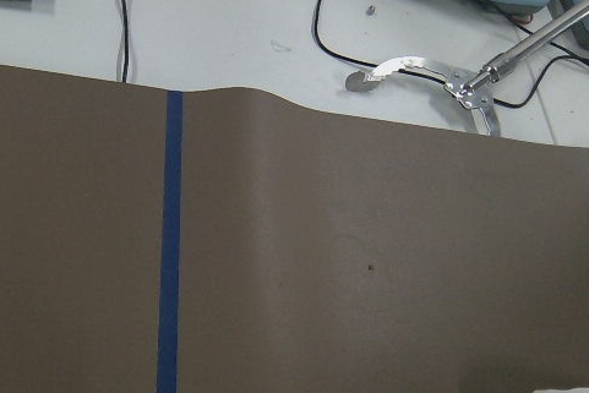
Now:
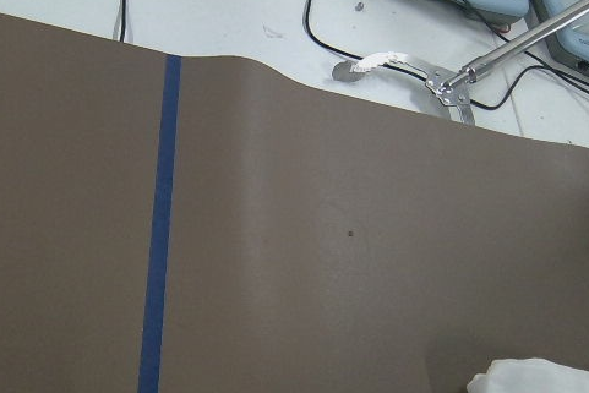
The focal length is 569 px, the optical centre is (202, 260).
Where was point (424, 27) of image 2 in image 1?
[440, 26]
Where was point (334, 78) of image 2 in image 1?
[348, 90]
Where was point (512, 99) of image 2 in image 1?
[539, 94]
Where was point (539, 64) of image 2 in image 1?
[565, 54]
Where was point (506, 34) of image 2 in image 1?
[528, 26]
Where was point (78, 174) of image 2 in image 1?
[83, 228]
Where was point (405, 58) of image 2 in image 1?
[422, 61]
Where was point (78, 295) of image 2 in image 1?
[88, 359]
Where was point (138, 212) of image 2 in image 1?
[146, 263]
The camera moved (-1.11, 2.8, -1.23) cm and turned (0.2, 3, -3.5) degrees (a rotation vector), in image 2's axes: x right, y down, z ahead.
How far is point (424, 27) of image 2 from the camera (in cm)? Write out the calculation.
Match in image 1: (440, 26)
Lens distortion: small
Without the rotation = (440, 26) rotated by (-0.2, -3, 3.5) degrees = (419, 47)
Parallax in y = 47 - 27 = 20 px
Pixels from centre = 47 - 260 = -213 px
Depth = (focal length * move down - pixels from centre * move ahead) / parallax = (569 * 2.8 - (-213) * (-1.23)) / 20 = (1593.2 - 261.99) / 20 = 1331.21 / 20 = 66.6 cm
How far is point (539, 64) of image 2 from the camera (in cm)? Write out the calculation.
Match in image 1: (565, 54)
Lens distortion: small
Without the rotation = (565, 54) rotated by (-0.2, -3, 3.5) degrees = (535, 84)
Parallax in y = 84 - 64 = 20 px
Pixels from centre = 84 - 260 = -176 px
Depth = (focal length * move down - pixels from centre * move ahead) / parallax = (569 * 2.8 - (-176) * (-1.23)) / 20 = (1593.2 - 216.48) / 20 = 1376.72 / 20 = 68.8 cm
